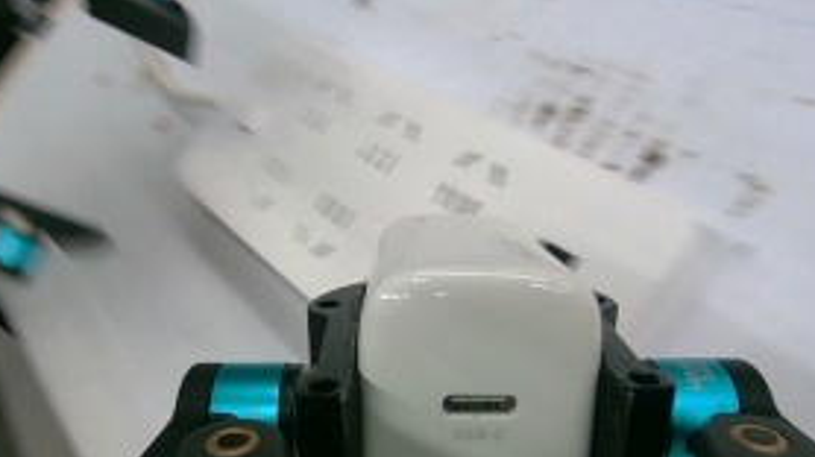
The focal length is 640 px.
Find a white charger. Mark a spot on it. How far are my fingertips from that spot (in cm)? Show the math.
Where the fingertips would meet: at (439, 335), depth ≈ 11.2 cm
White charger: at (479, 317), depth ≈ 7.7 cm
Ahead = object depth − fingertip depth = 7.7 − 11.2 = -3.5 cm
Right of the fingertips ≈ 0.2 cm
Down from the fingertips ≈ -0.4 cm
Straight-line distance = √(ahead² + right² + down²) = √((-3.5)² + 0.2² + (-0.4)²) = 3.5 cm
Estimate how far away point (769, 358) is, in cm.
17.2
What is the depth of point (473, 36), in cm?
27.1
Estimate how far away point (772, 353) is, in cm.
17.3
